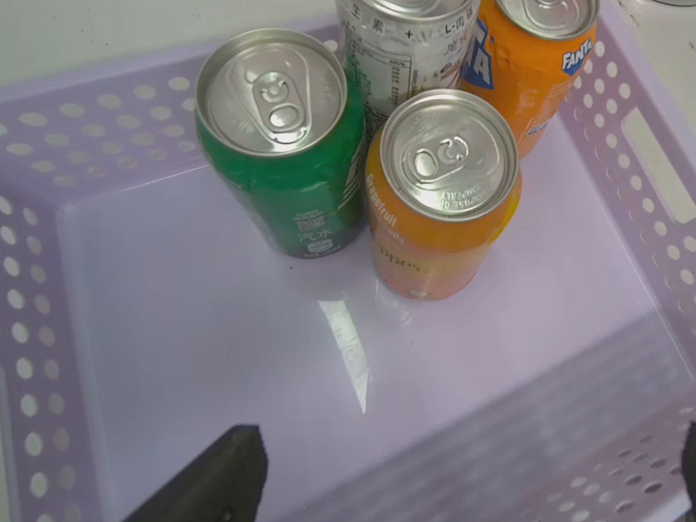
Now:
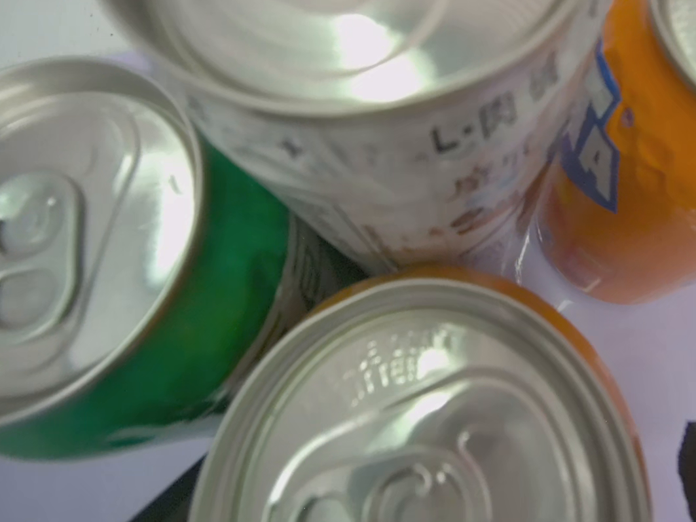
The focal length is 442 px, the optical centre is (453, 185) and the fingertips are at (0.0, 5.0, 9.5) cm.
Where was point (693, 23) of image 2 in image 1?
[509, 0]
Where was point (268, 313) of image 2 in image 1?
[363, 130]
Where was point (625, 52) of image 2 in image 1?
[487, 13]
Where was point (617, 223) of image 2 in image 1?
[496, 95]
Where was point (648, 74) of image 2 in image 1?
[497, 20]
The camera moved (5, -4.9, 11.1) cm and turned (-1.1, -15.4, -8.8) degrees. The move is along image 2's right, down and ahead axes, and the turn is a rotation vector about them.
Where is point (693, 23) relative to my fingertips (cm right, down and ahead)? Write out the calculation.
Match in image 1: (509, 0)
Lens distortion: small, but non-square pixels can throw off triangulation
Depth by eye ≈ 8.1 cm
Right of the camera ≈ 4.4 cm
Down from the camera ≈ -2.8 cm
Offset = (right, down, depth) − fingertips = (4.4, -2.8, 8.1) − (0.0, 5.0, 9.5) = (4.4, -7.8, -1.4) cm
Would the fingertips close on that exact spot? no
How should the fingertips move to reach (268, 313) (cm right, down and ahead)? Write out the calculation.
Match in image 1: (363, 130)
Lens distortion: small
Without the rotation = (363, 130) rotated by (1.1, 15.4, 8.8) degrees = (493, 118)
Shift in x = 493 − 268 = 225 px
Pixels from centre = 493 − 453 = 40 px
Depth = (focal length × move right − pixels from centre × move ahead) ÷ shift = (442 × 5 − 40 × 11.1) ÷ 225 = (2210 − 444) ÷ 225 = 1766 ÷ 225 = 7.8 cm
Right of the camera = (x − centre x) × depth ÷ focal length = (268 − 453) × 7.8 ÷ 442 = -3.3 cm
Down from the camera = (y − centre y) × depth ÷ focal length = (313 − 185) × 7.8 ÷ 442 = 2.3 cm
Offset = (right, down, depth) − fingertips = (-3.3, 2.3, 7.8) − (0.0, 5.0, 9.5) = (-3.3, -2.7, -1.7) cm
Would the fingertips close on that exact spot? no
